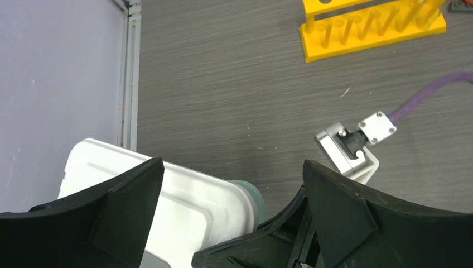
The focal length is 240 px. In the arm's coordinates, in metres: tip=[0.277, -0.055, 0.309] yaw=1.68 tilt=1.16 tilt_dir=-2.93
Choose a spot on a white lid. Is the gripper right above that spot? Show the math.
White lid: at (206, 214)
Going straight down, the gripper lands at: (272, 188)
Error right in the image ≈ -0.041 m
Error up in the image ≈ -0.034 m
Image right, in the arm's axes = (cos(yaw), sin(yaw)) = (cos(1.68), sin(1.68)) = (-0.109, 0.994)
Image up, in the arm's axes = (-sin(yaw), cos(yaw)) = (-0.994, -0.109)
Move = error right * image right + error up * image up = -0.041 * (-0.109, 0.994) + (-0.034) * (-0.994, -0.109) = (0.038, -0.037) m
Goal = tip + move = (0.277, -0.055) + (0.038, -0.037) = (0.315, -0.092) m
Length of the move = sqrt(0.038^2 + (-0.037)^2) = 0.053 m
Lined up (within 0.02 m)? 0.053 >= 0.02, so no
